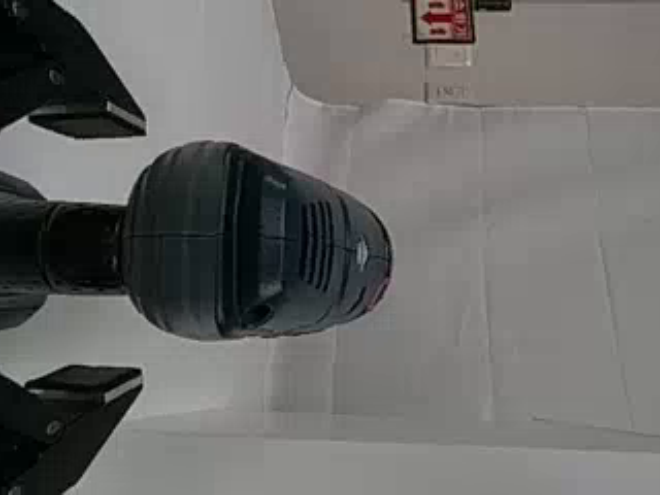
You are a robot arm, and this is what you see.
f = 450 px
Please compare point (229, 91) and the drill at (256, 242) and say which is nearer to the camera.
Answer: The drill at (256, 242)
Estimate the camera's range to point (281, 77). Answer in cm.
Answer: 89.7 cm
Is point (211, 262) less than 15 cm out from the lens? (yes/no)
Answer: Yes
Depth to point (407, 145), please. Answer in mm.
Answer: 950 mm
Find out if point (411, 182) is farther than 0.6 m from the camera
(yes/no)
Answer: Yes
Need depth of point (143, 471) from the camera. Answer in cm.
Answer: 23.8 cm
